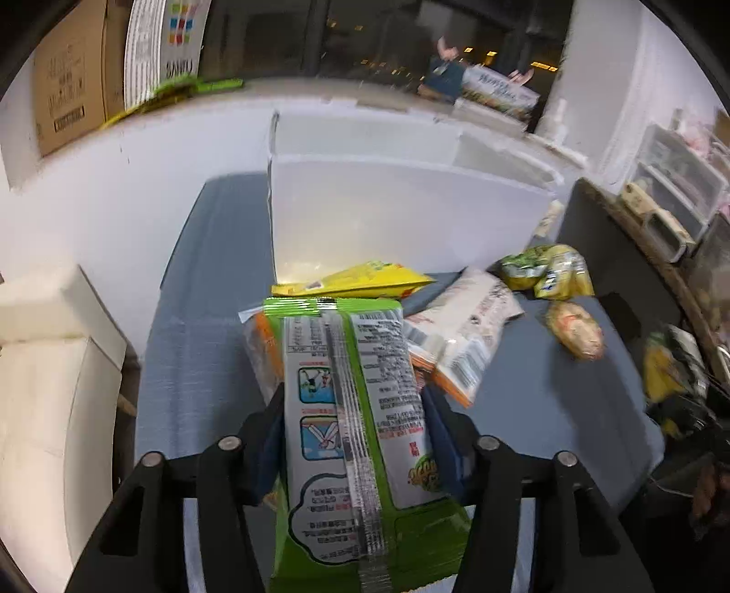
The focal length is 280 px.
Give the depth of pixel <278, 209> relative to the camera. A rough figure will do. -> Estimated at 7 inches.
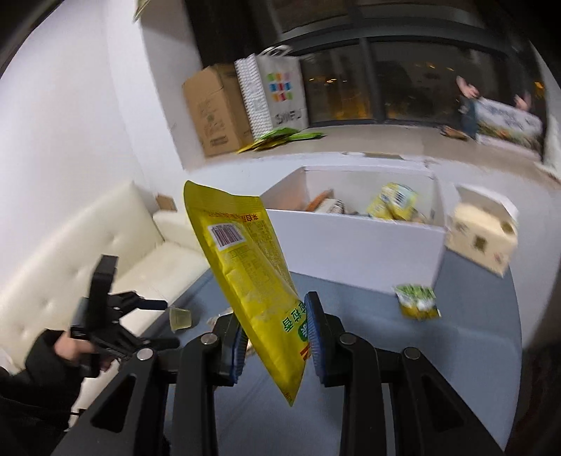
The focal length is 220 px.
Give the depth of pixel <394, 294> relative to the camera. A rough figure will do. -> Estimated at 11 inches.
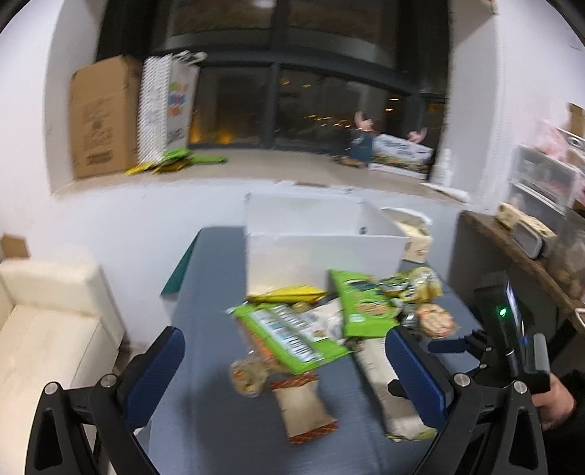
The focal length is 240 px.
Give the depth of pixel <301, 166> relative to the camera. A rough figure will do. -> Estimated at 31 inches.
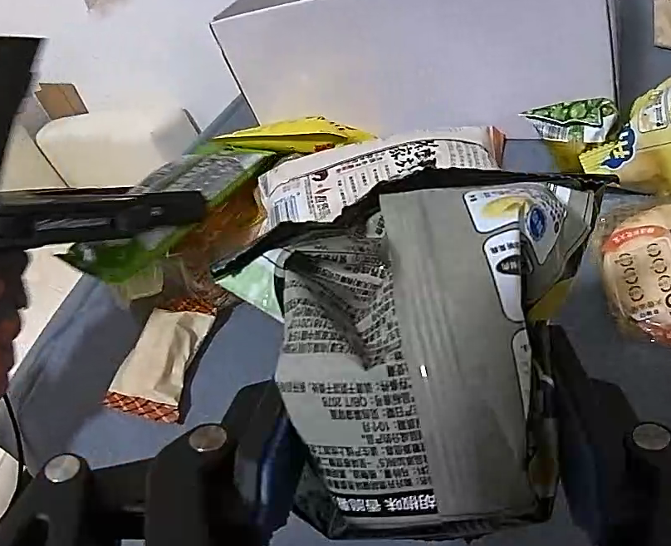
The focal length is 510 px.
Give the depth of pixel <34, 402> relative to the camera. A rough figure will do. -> Estimated at 13 inches.
